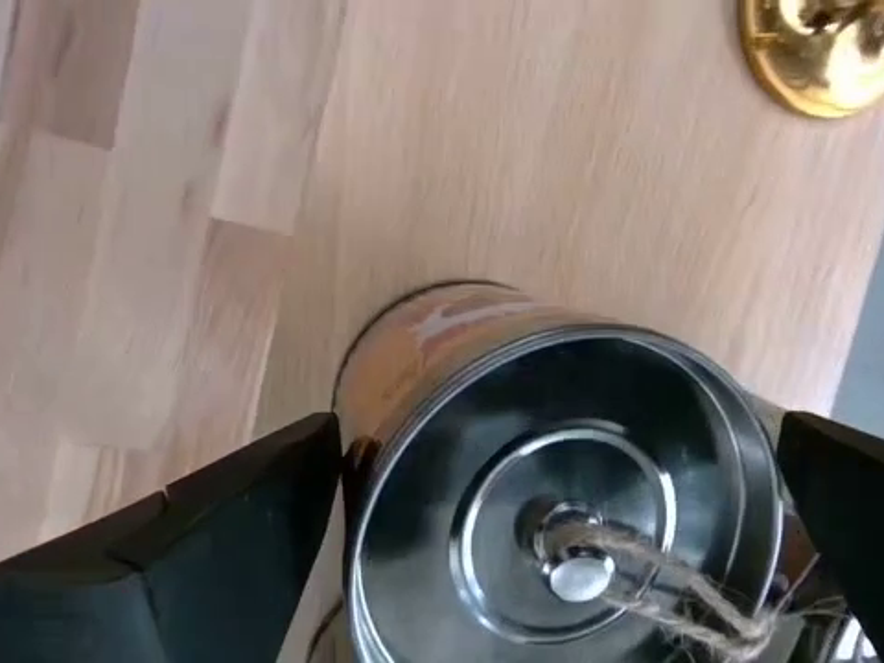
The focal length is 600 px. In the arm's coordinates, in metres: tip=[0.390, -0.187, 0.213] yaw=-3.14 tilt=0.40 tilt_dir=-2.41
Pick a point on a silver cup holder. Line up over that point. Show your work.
Silver cup holder: pixel (560, 487)
Spot straight below the gripper: (576, 436)
Error right in the picture ≈ -0.006 m
Error up in the picture ≈ -0.006 m
Picture right, in the arm's axes = (cos(yaw), sin(yaw)) = (cos(-3.14), sin(-3.14)) = (-1.000, -0.002)
Picture up, in the arm's axes = (-sin(yaw), cos(yaw)) = (0.002, -1.000)
Move = error right × picture right + error up × picture up = -0.006 × (-1.000, -0.002) + (-0.006) × (0.002, -1.000) = (0.006, 0.006) m
New position = tip + move = (0.390, -0.187) + (0.006, 0.006) = (0.396, -0.181) m
Distance to move = √(0.006² + 0.006²) = 0.008 m
Lined up to begin with (within 0.02 m)? 0.008 < 0.02, so yes
